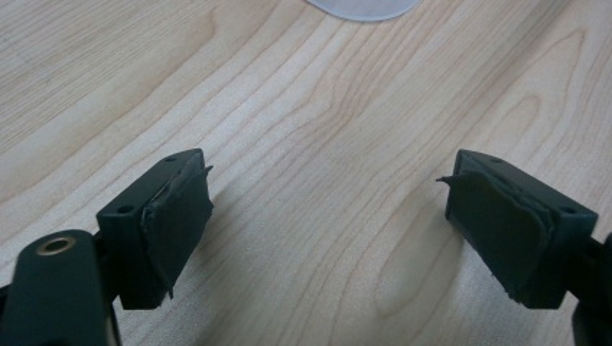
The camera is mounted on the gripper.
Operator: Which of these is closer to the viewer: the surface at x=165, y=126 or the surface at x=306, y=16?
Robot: The surface at x=165, y=126.
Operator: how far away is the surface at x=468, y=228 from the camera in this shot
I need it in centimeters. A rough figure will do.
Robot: About 8 cm.
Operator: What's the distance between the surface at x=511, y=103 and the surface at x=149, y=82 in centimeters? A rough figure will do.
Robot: About 14 cm.
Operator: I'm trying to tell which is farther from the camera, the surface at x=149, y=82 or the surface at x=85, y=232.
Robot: The surface at x=149, y=82.
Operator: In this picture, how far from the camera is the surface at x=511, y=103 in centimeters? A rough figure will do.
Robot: About 12 cm.
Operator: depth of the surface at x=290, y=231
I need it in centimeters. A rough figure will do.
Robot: About 10 cm.
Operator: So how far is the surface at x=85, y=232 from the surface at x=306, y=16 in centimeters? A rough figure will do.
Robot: About 12 cm.
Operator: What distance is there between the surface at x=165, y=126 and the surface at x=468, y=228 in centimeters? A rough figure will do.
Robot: About 11 cm.
